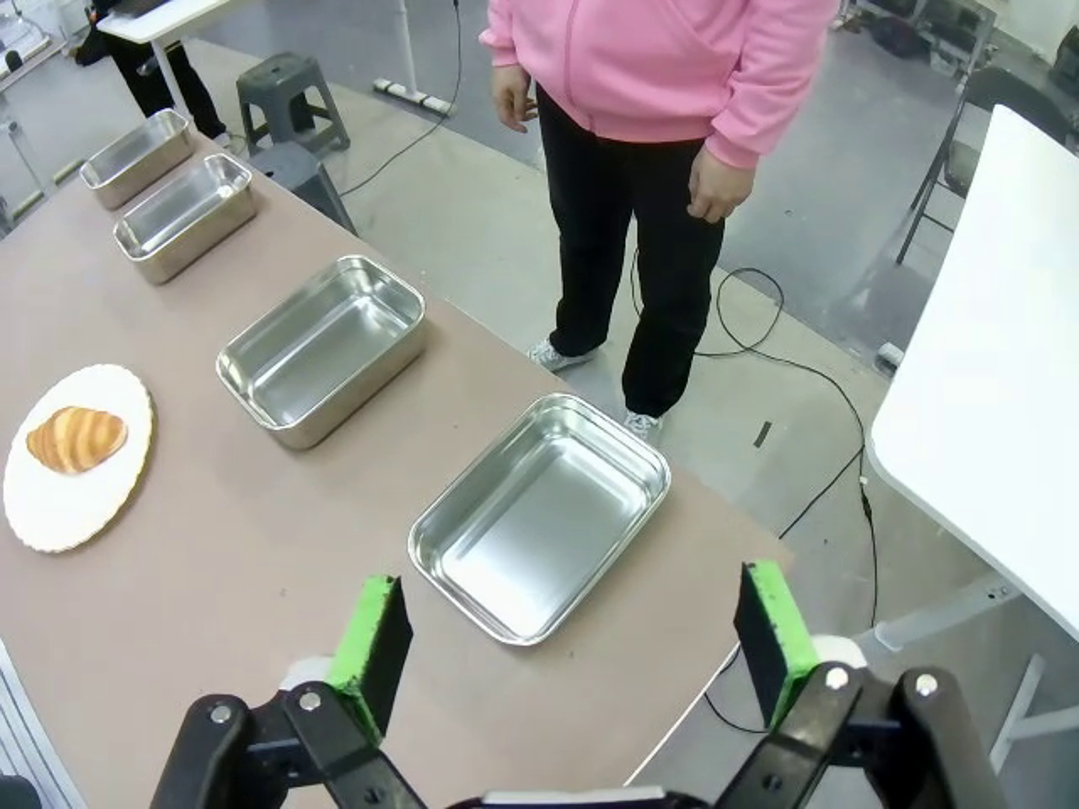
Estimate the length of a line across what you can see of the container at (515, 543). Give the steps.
True size ~ 18.7 cm
Edges: (459, 606), (619, 425)
Size in pixels = sqrt((619 - 459)**2 + (606 - 425)**2) = 242 px
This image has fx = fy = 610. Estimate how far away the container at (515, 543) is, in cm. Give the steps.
Distance from the camera = focal length * true size / size in pixels = 610 * 18.7 / 242 = 47.1 cm
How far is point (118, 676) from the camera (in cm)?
40.7
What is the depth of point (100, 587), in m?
0.45
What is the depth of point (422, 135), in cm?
227.4
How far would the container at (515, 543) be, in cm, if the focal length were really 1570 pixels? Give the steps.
Distance from the camera = focal length * true size / size in pixels = 1570 * 18.7 / 242 = 121.3 cm
